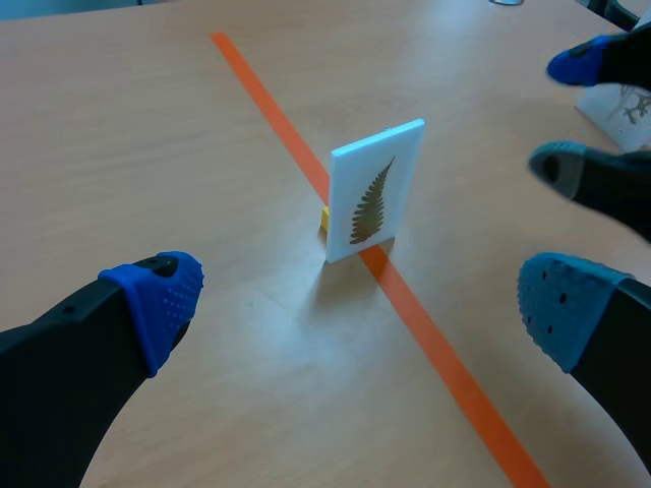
**Tell me the distance between the spot at pixel 405,338 and the card at 375,188. Answer in a sentence.**
Measured in 3D, the distance from the spot at pixel 405,338 to the card at 375,188 is 104 mm.

**Which has the larger depth value, the spot at pixel 85,175 or the spot at pixel 576,80? Answer in a sentence.**
As for the spot at pixel 85,175 and the spot at pixel 576,80, the farther away is the spot at pixel 85,175.

**Farther one, the card at 375,188 or the spot at pixel 513,145? Answer in a sentence.**
Looking at the card at 375,188 and the spot at pixel 513,145, the one further back is the spot at pixel 513,145.

**Which is the more faraway one, the spot at pixel 442,44 or the spot at pixel 405,338? Answer in a sentence.**
Looking at the spot at pixel 442,44 and the spot at pixel 405,338, the one further back is the spot at pixel 442,44.

